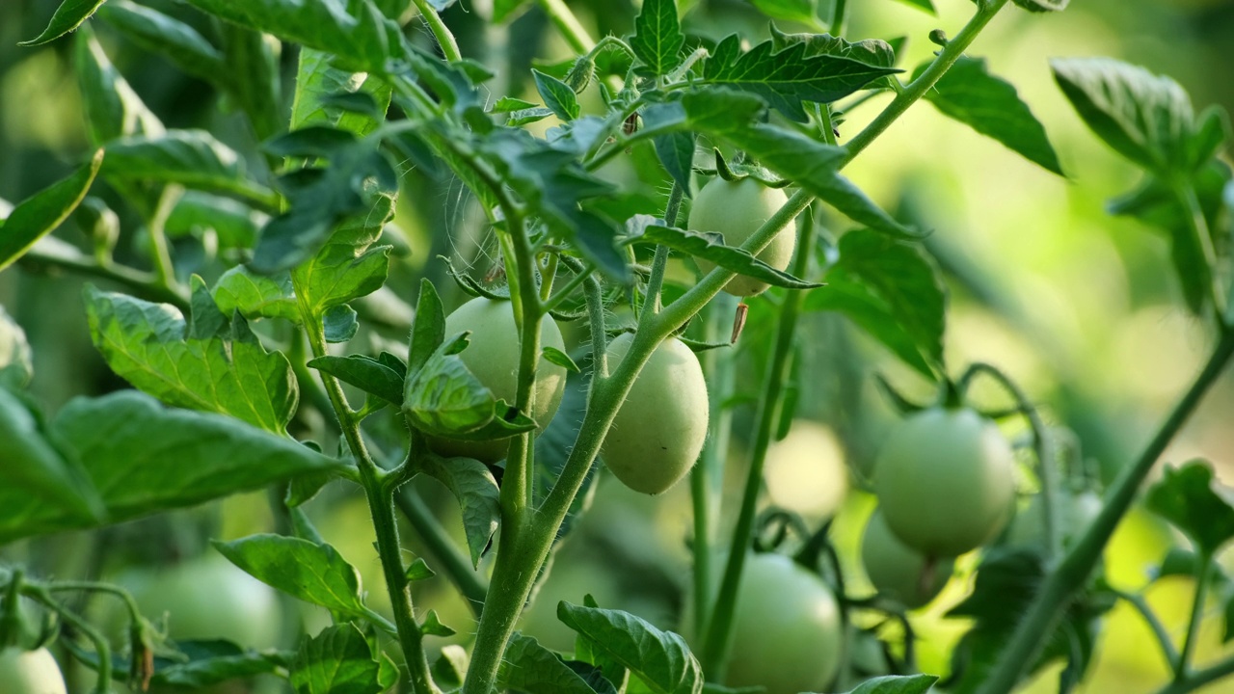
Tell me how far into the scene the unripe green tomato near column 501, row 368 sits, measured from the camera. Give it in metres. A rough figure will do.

0.59m

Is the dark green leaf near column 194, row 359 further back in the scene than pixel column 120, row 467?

Yep

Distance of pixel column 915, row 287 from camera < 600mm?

Nope

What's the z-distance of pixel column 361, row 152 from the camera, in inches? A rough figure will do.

19in

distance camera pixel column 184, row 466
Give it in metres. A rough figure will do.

0.46m

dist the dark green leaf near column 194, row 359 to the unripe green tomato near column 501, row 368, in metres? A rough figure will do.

0.09m

